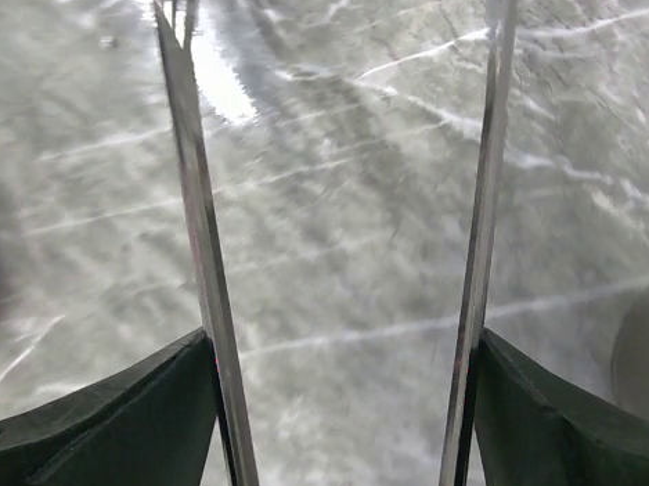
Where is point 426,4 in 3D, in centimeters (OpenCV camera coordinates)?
(3.6, -8.3, 19.1)

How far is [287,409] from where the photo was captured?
0.836 feet

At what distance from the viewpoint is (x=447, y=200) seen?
21.0cm

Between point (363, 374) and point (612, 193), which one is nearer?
point (612, 193)

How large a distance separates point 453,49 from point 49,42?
0.509ft

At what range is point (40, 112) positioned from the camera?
232 millimetres

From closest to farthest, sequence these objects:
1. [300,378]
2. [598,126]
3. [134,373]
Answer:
1. [134,373]
2. [598,126]
3. [300,378]

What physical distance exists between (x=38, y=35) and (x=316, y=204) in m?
0.126

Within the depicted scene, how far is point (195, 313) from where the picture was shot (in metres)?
0.248

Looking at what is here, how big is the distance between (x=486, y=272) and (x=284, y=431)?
0.405ft

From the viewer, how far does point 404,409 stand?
24.3 centimetres

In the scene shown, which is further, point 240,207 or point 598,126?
point 240,207

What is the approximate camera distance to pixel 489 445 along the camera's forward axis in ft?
0.390

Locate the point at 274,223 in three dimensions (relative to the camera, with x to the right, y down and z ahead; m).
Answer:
(-0.020, -0.008, 0.227)

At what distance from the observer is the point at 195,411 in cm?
12.5

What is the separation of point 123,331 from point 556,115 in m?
0.208

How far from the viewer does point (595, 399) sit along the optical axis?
9.0cm

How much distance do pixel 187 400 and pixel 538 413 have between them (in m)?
0.074

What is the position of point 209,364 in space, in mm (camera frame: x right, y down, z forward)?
(-28, 30, 137)

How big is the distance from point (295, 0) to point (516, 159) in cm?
9.9

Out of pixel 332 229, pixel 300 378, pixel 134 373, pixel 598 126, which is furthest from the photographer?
pixel 300 378

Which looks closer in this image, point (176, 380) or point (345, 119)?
point (176, 380)

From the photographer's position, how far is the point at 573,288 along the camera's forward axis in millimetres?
211
